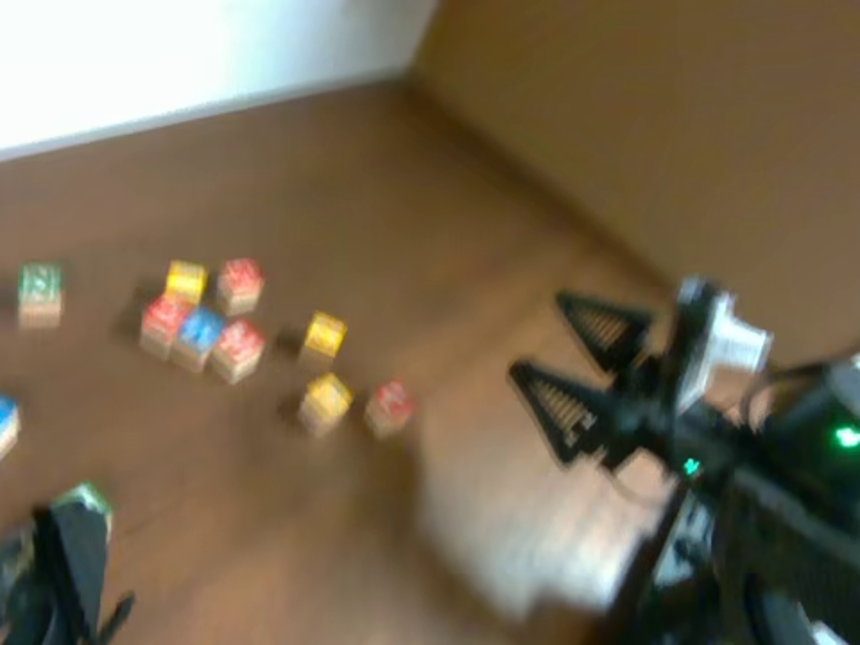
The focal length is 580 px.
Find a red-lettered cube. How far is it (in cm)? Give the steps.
Position in the image: (240, 343)
Endpoints: (218, 370), (257, 331)
Size in the image = sqrt((257 - 218)^2 + (370 - 331)^2) = 55 px
Physical size: about 4.9 cm
Distance = focal length * physical size / size in the image = 580 * 4.9 / 55 = 51.7 cm
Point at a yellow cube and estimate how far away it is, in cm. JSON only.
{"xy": [185, 275], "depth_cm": 54.7}
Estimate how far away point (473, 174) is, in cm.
94.2
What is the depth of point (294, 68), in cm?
84.2
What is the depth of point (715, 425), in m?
0.40
